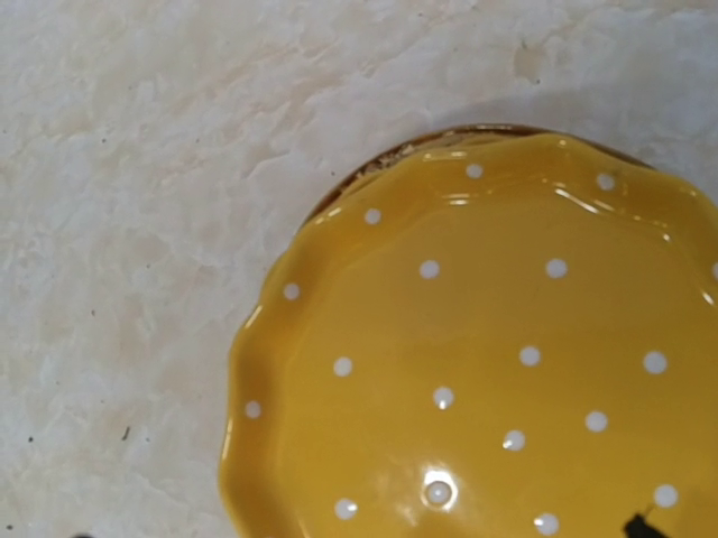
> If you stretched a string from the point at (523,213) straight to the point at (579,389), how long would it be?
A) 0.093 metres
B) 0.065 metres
B)
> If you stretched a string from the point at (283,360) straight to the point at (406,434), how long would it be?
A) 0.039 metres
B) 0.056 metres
B)
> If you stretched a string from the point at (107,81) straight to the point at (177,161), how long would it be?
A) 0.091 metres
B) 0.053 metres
A)
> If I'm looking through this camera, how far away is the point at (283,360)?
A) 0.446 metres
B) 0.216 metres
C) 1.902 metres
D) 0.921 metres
B)
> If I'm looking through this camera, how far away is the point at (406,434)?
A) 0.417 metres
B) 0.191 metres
B)
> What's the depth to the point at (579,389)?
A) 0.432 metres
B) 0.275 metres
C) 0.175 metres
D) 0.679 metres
C)
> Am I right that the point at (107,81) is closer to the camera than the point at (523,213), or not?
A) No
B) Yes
A)
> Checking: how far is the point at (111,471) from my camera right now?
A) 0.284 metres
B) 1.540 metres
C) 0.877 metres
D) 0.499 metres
A)
